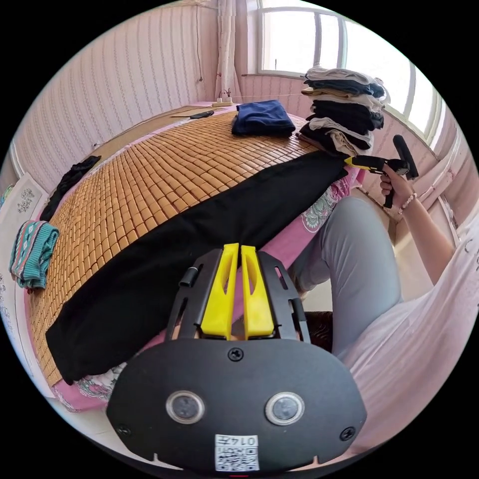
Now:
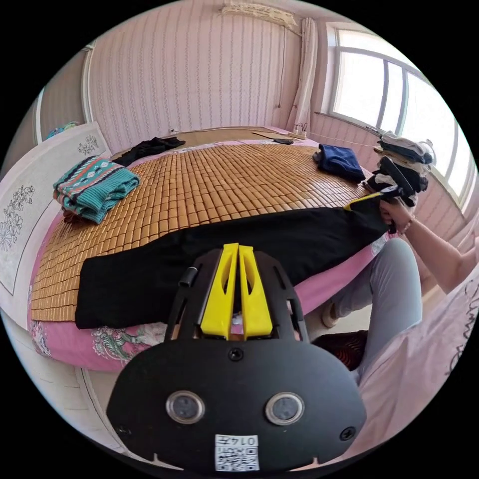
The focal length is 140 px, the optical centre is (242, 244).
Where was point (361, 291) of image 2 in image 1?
[317, 266]
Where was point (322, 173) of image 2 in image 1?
[240, 137]
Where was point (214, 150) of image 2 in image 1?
[121, 157]
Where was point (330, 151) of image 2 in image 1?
[248, 109]
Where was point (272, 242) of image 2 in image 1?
[133, 280]
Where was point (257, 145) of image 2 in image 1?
[168, 131]
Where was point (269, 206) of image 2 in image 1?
[150, 216]
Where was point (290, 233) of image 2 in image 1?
[153, 259]
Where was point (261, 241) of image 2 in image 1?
[124, 281]
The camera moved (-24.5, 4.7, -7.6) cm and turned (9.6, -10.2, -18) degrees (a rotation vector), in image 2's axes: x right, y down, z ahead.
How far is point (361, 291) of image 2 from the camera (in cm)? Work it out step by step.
Same point in image 1: (317, 266)
Lens distortion: too large to triangulate
Depth ≈ 50.6 cm
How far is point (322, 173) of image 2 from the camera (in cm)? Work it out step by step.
Same point in image 1: (240, 137)
Lens distortion: too large to triangulate
Depth ≈ 67.3 cm
